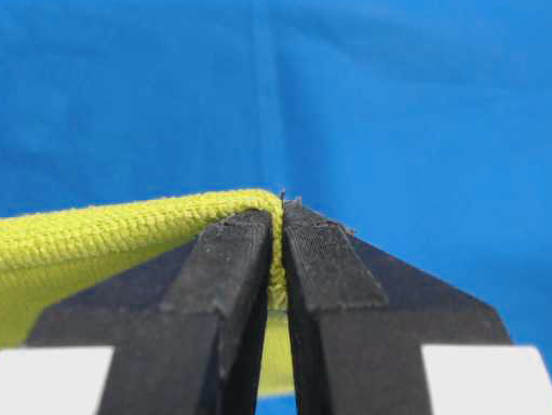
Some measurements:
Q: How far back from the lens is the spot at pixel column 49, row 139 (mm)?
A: 290 millimetres
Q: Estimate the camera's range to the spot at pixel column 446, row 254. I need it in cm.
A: 27.5 centimetres
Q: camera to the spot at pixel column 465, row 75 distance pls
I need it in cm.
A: 30.7 centimetres
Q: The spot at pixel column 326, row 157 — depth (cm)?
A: 29.0 centimetres
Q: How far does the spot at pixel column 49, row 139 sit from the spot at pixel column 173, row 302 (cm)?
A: 21.9 centimetres
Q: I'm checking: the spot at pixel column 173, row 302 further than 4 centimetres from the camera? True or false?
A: true
